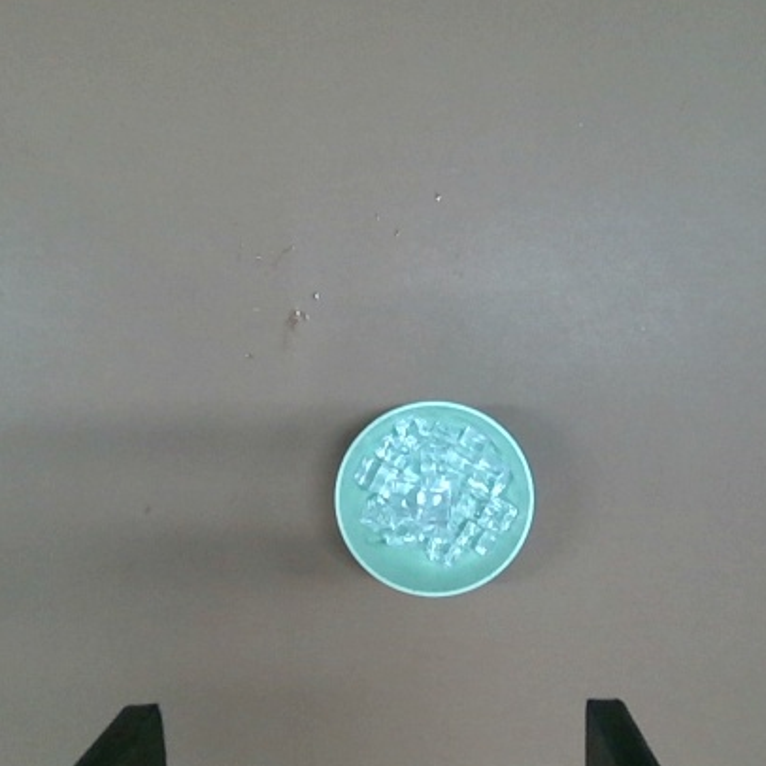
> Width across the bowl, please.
13.6 centimeters
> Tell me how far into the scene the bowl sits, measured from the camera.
51.7 centimeters
